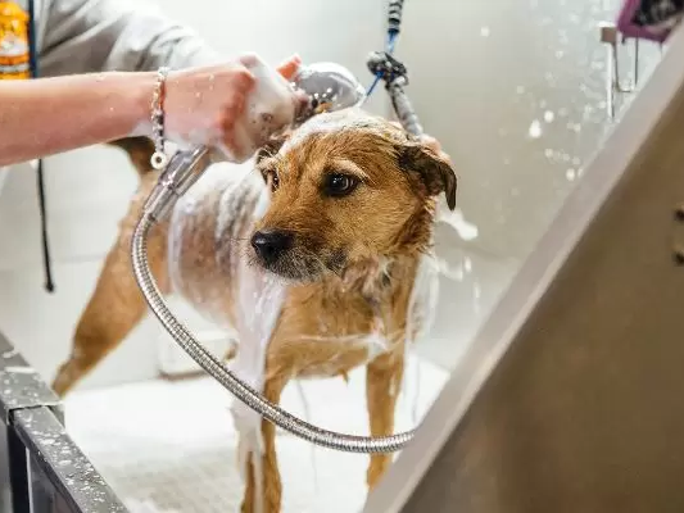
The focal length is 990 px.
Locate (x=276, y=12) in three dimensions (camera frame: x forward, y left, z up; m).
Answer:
(1.17, 0.08, 0.29)

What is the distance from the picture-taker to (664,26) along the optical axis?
1.37 ft

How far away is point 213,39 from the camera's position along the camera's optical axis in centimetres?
119

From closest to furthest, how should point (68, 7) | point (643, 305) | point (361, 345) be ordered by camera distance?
1. point (643, 305)
2. point (361, 345)
3. point (68, 7)

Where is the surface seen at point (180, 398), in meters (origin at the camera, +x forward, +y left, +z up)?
(1.18, 0.19, -0.17)

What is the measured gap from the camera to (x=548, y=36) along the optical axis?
112 centimetres

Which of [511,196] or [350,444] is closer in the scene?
[350,444]

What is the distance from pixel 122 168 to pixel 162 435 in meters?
0.33

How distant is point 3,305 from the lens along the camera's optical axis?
4.50 feet

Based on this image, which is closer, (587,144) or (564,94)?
(587,144)

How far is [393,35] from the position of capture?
1059mm

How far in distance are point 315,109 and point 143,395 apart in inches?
21.5

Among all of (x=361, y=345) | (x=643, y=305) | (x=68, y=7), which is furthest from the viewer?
(x=68, y=7)

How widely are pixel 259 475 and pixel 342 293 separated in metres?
0.19

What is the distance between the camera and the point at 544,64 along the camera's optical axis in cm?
114

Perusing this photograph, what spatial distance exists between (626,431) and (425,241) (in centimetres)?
48

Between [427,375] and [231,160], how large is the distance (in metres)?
0.27

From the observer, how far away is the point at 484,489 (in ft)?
1.31

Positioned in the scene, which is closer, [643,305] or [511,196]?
[643,305]

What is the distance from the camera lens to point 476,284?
1044 millimetres

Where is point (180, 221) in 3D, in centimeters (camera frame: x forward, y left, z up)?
(103, 17, 4)

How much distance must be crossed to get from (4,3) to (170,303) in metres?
0.36

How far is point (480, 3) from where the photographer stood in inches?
46.5
